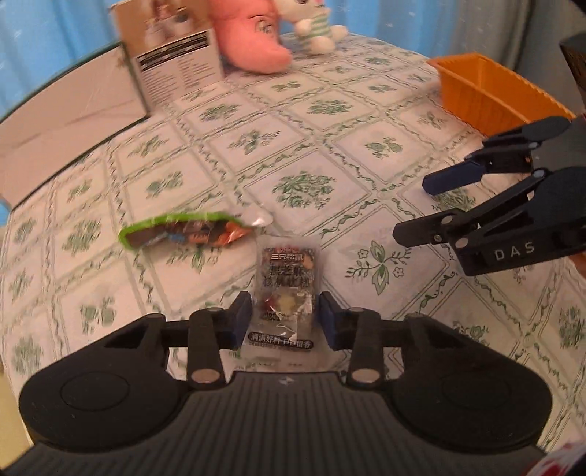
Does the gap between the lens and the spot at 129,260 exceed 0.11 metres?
yes
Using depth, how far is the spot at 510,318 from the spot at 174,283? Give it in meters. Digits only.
0.252
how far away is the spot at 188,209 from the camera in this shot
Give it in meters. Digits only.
0.221
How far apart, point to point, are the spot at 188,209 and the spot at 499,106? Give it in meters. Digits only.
0.345
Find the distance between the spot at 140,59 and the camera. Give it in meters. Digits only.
0.283
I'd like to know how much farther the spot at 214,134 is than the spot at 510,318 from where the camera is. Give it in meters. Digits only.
0.139
